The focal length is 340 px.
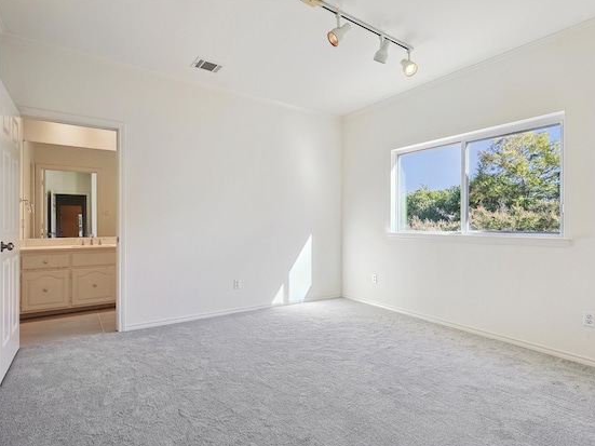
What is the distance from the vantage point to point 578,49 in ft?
9.31

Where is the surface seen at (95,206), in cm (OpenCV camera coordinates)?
(-290, -23, 482)

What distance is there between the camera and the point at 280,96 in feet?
14.1

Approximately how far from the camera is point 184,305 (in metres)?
3.78

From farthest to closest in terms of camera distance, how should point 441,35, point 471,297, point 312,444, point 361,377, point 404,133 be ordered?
1. point 404,133
2. point 471,297
3. point 441,35
4. point 361,377
5. point 312,444

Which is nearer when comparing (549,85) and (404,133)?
(549,85)

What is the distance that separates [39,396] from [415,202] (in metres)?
4.03

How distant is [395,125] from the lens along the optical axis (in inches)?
171

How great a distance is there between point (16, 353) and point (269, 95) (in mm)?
3639

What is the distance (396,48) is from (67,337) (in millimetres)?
4130

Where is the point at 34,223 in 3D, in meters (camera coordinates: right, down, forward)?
(-3.49, 0.00, 4.43)

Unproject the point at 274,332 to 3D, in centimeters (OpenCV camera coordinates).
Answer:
(-23, 111, 346)

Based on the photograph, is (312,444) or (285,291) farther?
(285,291)

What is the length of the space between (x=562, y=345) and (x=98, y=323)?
4494mm

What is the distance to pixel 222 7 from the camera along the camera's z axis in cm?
250

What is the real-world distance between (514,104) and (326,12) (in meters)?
1.95

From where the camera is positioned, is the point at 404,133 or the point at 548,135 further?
the point at 404,133

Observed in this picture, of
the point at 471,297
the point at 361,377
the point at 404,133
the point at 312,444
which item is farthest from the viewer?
the point at 404,133

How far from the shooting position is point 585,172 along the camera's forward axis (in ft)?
9.16

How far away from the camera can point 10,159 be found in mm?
2542

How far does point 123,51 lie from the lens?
3.14 metres

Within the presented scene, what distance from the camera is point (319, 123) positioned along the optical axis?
4939 mm

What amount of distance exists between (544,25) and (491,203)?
1550mm
